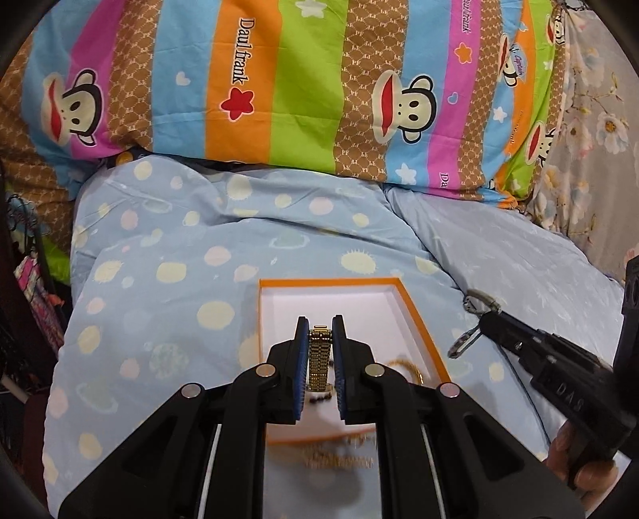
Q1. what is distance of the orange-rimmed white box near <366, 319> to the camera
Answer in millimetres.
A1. 327 mm

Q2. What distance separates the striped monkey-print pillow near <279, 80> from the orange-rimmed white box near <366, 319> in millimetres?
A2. 467 mm

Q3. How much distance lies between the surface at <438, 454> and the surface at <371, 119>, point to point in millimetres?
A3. 567 mm

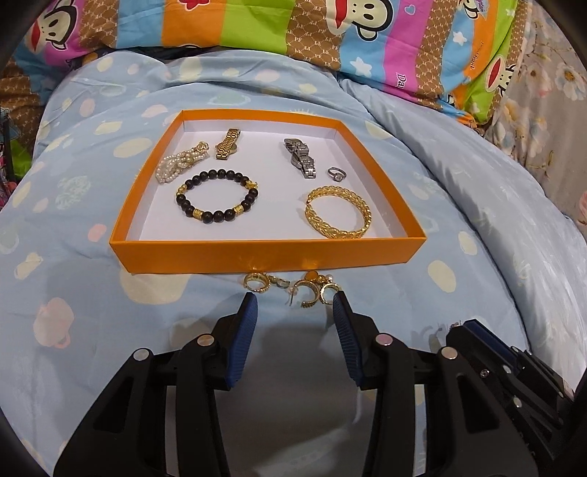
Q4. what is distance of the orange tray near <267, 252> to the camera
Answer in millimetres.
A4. 123 mm

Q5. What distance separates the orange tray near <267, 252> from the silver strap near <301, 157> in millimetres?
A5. 135 mm

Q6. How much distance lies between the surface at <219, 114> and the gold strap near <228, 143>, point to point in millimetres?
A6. 54 mm

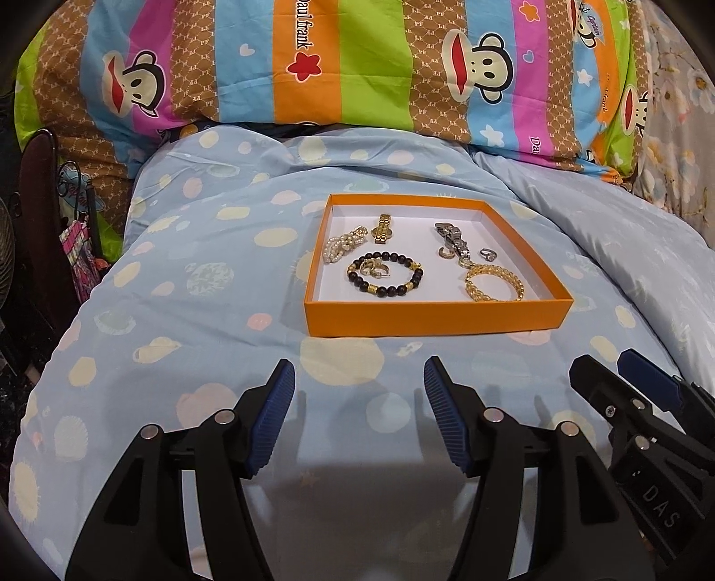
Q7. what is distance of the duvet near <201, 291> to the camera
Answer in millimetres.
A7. 227 mm

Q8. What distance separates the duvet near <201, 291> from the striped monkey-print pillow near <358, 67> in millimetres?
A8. 509 mm

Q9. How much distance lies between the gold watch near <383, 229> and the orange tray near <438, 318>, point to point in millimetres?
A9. 152 mm

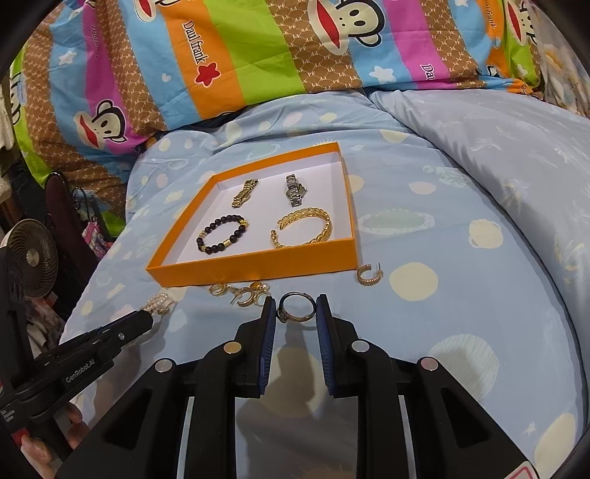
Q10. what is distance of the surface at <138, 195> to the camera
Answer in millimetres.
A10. 584 mm

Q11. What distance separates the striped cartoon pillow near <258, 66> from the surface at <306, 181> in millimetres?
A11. 405 mm

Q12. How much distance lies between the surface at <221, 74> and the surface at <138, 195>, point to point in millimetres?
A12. 440 mm

